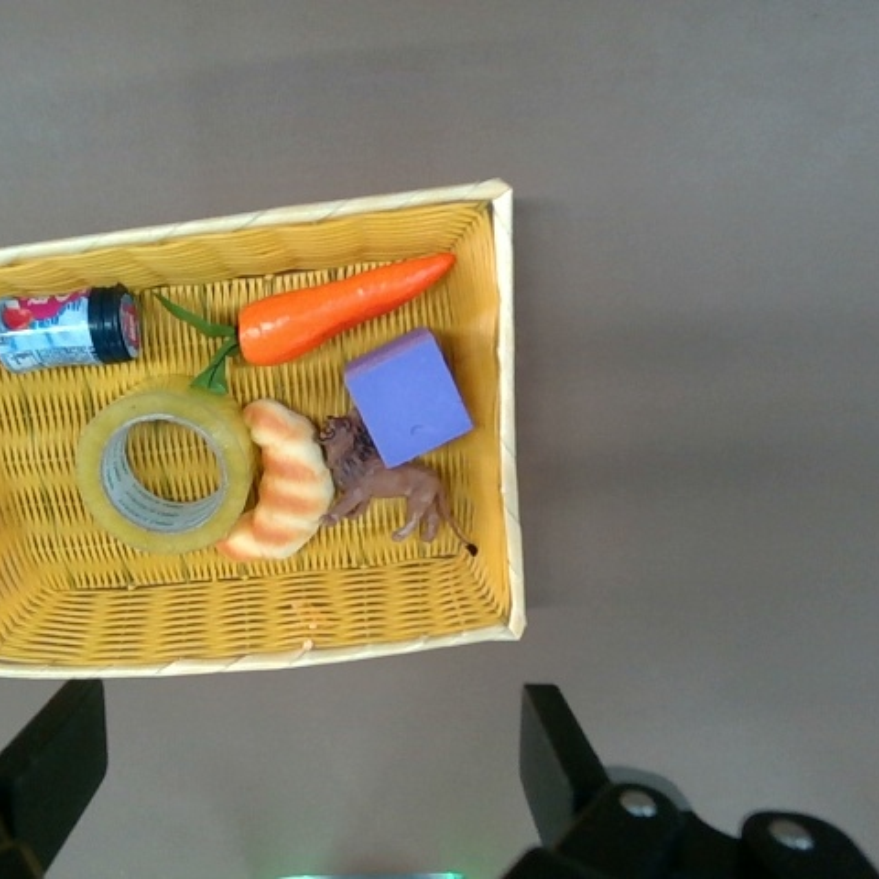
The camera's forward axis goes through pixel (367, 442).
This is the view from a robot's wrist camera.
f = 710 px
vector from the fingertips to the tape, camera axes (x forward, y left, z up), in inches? (12.1, 5.4, 0.3)
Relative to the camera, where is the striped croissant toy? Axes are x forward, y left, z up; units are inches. (18.5, 1.9, -1.3)
